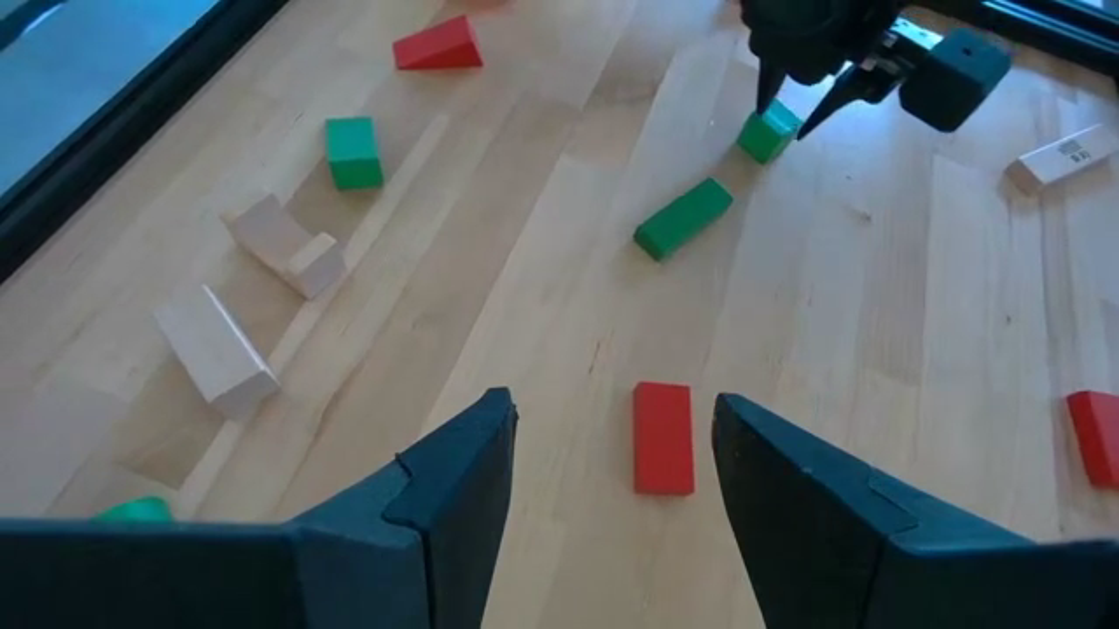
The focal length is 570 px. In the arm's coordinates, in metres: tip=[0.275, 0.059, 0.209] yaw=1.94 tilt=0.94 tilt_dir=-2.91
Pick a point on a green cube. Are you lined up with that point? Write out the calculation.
Green cube: pixel (352, 138)
Where the gripper would land, going straight down: (510, 585)
Gap right in the picture ≈ -0.123 m
Gap up in the picture ≈ 0.258 m
Picture right, in the arm's axes = (cos(yaw), sin(yaw)) = (cos(1.94), sin(1.94)) = (-0.361, 0.933)
Picture up, in the arm's axes = (-sin(yaw), cos(yaw)) = (-0.933, -0.361)
Move = gap right × picture right + gap up × picture up = -0.123 × (-0.361, 0.933) + 0.258 × (-0.933, -0.361) = (-0.196, -0.208) m
Target = tip + move = (0.275, 0.059) + (-0.196, -0.208) = (0.079, -0.149) m
Distance to move = √((-0.196)² + (-0.208)²) = 0.286 m
Lined up (within 0.02 m)? 0.286 ≥ 0.02, so no
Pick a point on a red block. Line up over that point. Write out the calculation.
Red block: pixel (661, 400)
Where the gripper would land, going straight down: (510, 585)
Gap right in the picture ≈ 0.080 m
Gap up in the picture ≈ 0.098 m
Picture right, in the arm's axes = (cos(yaw), sin(yaw)) = (cos(1.94), sin(1.94)) = (-0.361, 0.933)
Picture up, in the arm's axes = (-sin(yaw), cos(yaw)) = (-0.933, -0.361)
Move = gap right × picture right + gap up × picture up = 0.080 × (-0.361, 0.933) + 0.098 × (-0.933, -0.361) = (-0.120, 0.039) m
Target = tip + move = (0.275, 0.059) + (-0.120, 0.039) = (0.155, 0.098) m
Distance to move = √((-0.120)² + 0.039²) = 0.126 m
Lined up to begin with (within 0.02 m)? 0.126 ≥ 0.02, so no
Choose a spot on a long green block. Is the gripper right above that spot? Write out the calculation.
Long green block: pixel (670, 228)
Where the gripper would land, going straight down: (510, 585)
Gap right in the picture ≈ 0.092 m
Gap up in the picture ≈ 0.219 m
Picture right, in the arm's axes = (cos(yaw), sin(yaw)) = (cos(1.94), sin(1.94)) = (-0.361, 0.933)
Picture up, in the arm's axes = (-sin(yaw), cos(yaw)) = (-0.933, -0.361)
Move = gap right × picture right + gap up × picture up = 0.092 × (-0.361, 0.933) + 0.219 × (-0.933, -0.361) = (-0.238, 0.007) m
Target = tip + move = (0.275, 0.059) + (-0.238, 0.007) = (0.037, 0.066) m
Distance to move = √((-0.238)² + 0.007²) = 0.238 m
Lined up (within 0.02 m)? 0.238 ≥ 0.02, so no
